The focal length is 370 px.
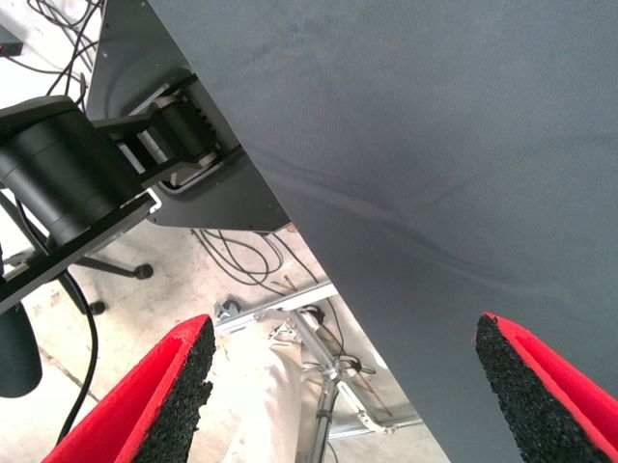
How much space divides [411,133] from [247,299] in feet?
4.68

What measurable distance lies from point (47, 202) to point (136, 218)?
3.79 inches

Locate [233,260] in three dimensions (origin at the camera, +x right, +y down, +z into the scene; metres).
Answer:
(-0.310, 0.090, 1.481)

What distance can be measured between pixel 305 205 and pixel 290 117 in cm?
5.5

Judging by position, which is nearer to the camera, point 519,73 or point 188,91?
point 519,73

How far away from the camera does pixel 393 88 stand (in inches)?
7.59

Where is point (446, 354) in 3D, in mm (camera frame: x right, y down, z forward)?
(97, 84, 267)

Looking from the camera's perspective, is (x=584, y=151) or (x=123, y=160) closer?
(x=584, y=151)

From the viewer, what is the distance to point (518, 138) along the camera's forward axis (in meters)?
0.19

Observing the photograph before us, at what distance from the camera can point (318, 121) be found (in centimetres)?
20.9

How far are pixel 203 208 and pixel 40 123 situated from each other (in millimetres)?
550

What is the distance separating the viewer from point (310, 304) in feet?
4.85

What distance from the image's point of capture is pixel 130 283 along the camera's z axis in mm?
1674

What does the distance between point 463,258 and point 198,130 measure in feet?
2.44

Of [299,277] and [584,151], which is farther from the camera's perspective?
[299,277]

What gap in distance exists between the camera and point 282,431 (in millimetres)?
1195

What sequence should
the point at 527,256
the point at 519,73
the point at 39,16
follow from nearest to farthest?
the point at 519,73 → the point at 527,256 → the point at 39,16

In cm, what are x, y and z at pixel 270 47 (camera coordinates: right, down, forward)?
(-2.1, -10.1, 19.6)

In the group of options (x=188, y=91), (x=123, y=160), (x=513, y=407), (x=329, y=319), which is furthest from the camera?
(x=329, y=319)

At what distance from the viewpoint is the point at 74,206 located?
43.1cm

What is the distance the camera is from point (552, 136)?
18.7 cm

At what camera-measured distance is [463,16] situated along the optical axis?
0.563 ft

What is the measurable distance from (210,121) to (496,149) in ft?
2.54
